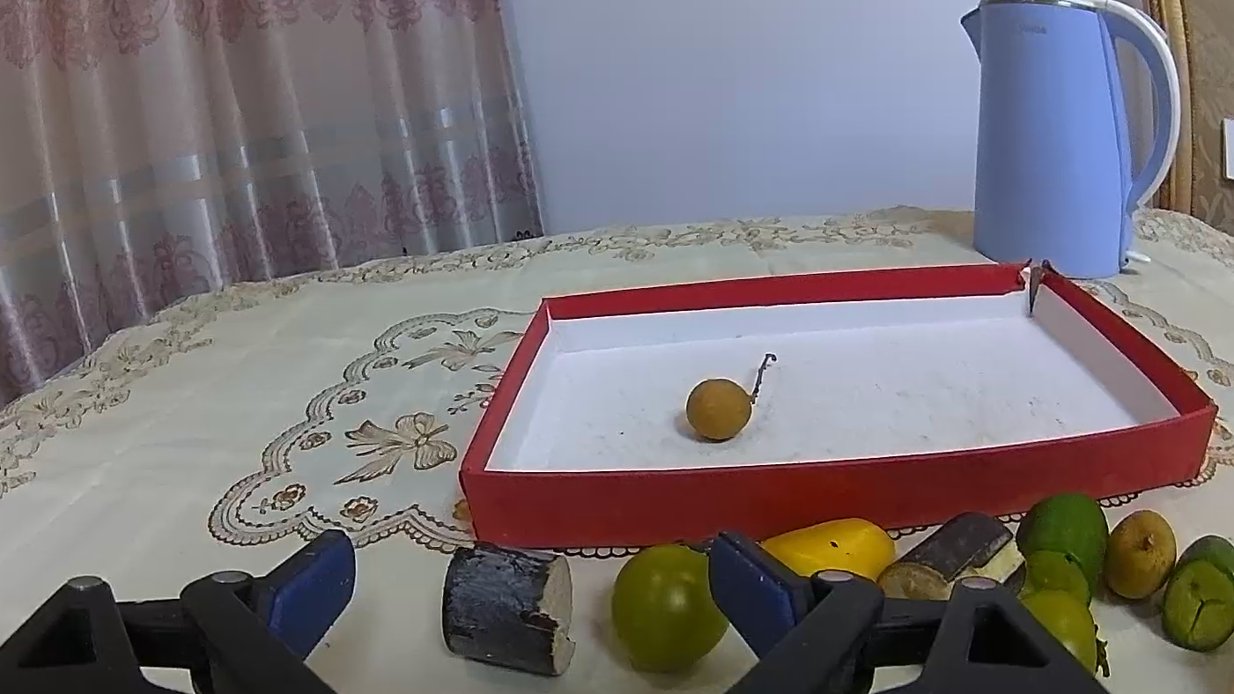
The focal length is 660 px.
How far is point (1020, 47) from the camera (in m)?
0.364
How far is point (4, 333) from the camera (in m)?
0.652
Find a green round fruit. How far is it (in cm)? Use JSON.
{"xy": [668, 620], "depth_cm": 16.4}
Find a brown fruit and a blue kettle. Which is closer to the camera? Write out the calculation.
Brown fruit: pixel (717, 405), depth ≈ 26.6 cm
Blue kettle: pixel (1060, 191), depth ≈ 38.2 cm
Compare the depths: 26.6 < 38.2
Answer: brown fruit
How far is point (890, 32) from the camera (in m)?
0.958
